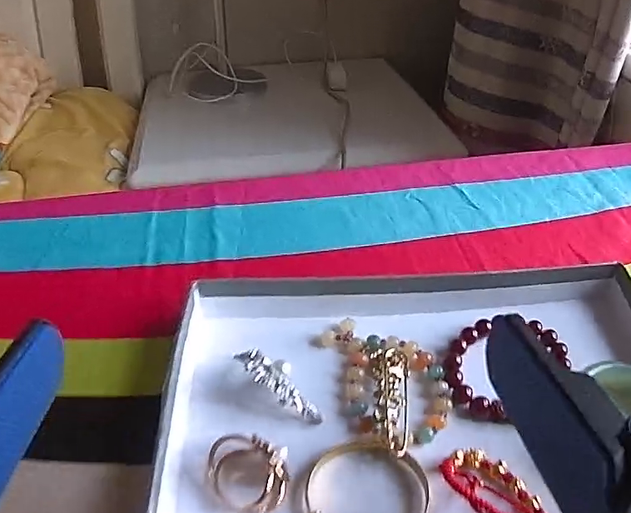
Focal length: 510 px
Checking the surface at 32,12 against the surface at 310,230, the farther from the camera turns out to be the surface at 32,12.
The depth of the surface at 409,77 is 43.9 inches.
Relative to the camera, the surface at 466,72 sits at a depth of 32.4 inches.
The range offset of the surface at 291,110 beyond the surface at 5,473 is 30.6 inches.
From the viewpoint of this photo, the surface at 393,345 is 11.8 inches away.
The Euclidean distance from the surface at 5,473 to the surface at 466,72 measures 34.8 inches.
